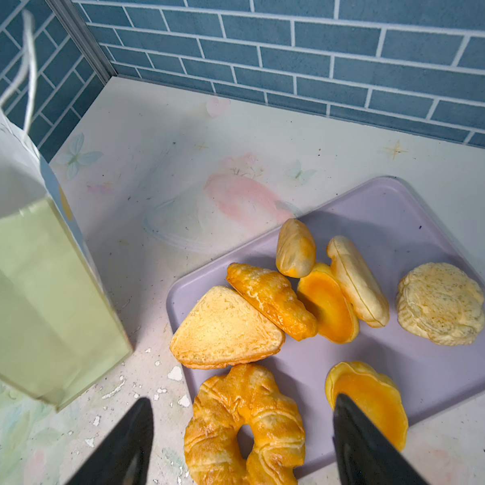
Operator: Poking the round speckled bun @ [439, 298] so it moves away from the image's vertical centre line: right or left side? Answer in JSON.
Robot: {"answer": "left"}
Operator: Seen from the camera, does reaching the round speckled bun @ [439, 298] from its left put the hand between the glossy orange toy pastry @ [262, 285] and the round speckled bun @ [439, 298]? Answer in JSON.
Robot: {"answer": "yes"}
